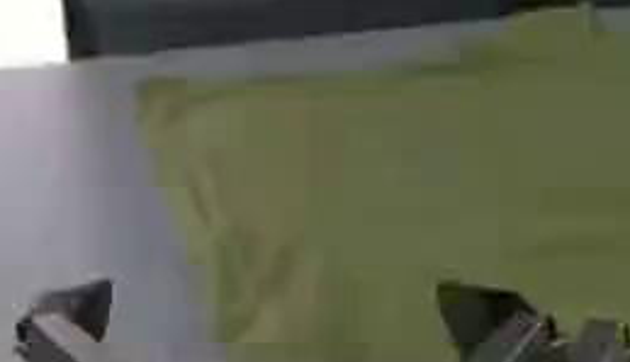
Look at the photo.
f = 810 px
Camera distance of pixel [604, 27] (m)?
0.730

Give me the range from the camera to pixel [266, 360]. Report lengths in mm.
317

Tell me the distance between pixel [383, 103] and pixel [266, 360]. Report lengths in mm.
291

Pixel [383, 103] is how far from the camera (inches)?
22.5

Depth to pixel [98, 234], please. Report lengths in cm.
41.5

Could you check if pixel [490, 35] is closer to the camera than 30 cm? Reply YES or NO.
NO

